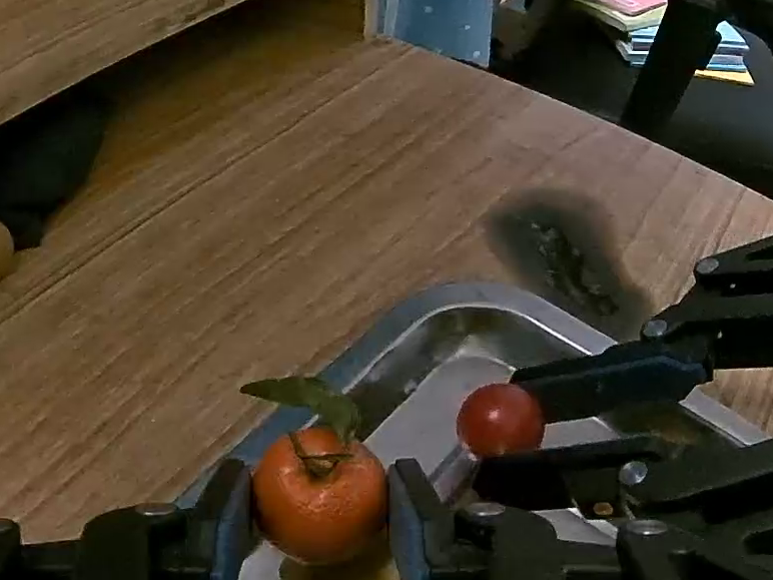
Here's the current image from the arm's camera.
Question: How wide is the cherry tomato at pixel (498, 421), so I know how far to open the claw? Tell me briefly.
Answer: Looks like 0.9 inches.

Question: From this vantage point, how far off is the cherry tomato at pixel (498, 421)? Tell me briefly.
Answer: 7.6 inches, roughly.

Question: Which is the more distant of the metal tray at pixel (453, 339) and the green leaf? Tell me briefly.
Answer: The metal tray is farther.

